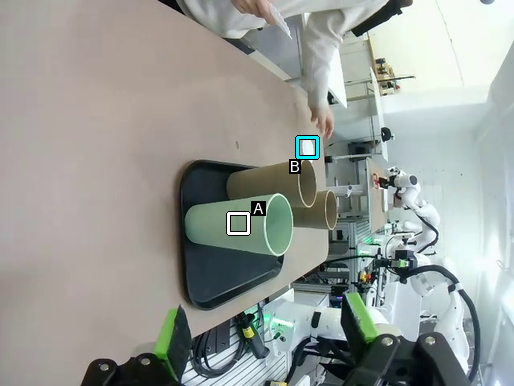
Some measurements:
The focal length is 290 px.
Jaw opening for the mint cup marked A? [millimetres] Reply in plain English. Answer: The width of the mint cup marked A is 73 mm.
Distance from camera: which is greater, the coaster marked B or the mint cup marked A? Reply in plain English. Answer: Between the coaster marked B and the mint cup marked A, the greater distance from the camera belongs to the coaster.
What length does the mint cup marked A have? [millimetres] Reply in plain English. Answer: Based on the photo, the length of the mint cup marked A is estimated at 172 mm.
